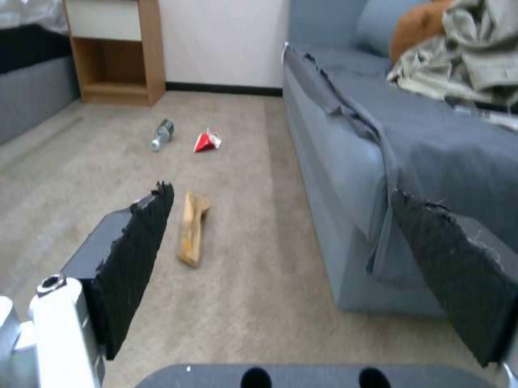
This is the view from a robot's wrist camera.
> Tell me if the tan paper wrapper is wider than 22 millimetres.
Yes.
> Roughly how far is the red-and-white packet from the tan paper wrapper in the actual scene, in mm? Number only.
567
